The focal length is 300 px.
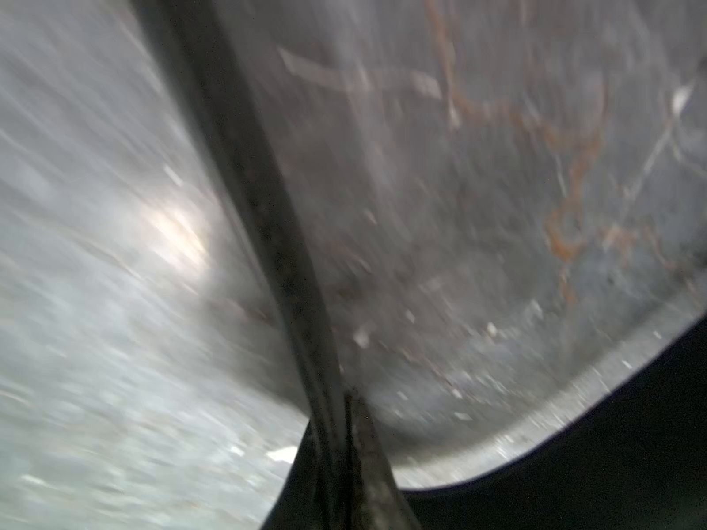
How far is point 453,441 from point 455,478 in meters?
0.021

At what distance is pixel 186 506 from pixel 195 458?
0.075 ft

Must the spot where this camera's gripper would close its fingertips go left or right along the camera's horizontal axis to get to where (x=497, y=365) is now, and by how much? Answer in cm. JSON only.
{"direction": "right", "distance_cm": 5.0}

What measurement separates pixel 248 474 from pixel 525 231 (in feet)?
0.359

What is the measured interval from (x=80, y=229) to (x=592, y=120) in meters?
0.115

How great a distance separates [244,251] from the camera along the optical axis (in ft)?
0.221

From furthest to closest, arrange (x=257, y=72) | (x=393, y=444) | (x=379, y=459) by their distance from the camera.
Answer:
(x=393, y=444) → (x=379, y=459) → (x=257, y=72)

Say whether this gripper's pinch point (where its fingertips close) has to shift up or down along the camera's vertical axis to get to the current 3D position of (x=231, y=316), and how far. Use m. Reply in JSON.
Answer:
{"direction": "up", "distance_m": 0.036}

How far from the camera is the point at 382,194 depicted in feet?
0.223

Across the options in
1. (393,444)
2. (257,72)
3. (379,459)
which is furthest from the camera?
(393,444)

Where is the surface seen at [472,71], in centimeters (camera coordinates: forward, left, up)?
(6.1, -2.4, 3.7)

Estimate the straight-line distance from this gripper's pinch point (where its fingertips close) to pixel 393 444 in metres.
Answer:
0.022

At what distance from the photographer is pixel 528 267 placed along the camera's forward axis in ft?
0.275

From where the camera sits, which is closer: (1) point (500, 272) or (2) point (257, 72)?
(2) point (257, 72)

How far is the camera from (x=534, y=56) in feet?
0.203

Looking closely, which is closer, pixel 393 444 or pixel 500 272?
pixel 500 272

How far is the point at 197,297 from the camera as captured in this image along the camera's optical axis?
7.0 cm

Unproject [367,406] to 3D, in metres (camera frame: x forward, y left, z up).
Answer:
(0.094, -0.004, -0.041)

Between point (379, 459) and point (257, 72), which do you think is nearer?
point (257, 72)

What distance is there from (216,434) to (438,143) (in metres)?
0.097

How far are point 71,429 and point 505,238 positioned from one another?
12.7 cm

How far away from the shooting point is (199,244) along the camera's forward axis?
0.213ft

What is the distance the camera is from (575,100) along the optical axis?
67mm

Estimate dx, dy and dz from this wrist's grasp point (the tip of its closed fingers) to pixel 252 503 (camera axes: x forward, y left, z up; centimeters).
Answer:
(0.8, 3.1, -3.1)

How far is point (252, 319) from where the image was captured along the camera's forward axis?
7.5cm

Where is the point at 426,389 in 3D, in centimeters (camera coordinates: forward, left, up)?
(9.6, -2.3, -3.7)

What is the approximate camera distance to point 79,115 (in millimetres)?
51
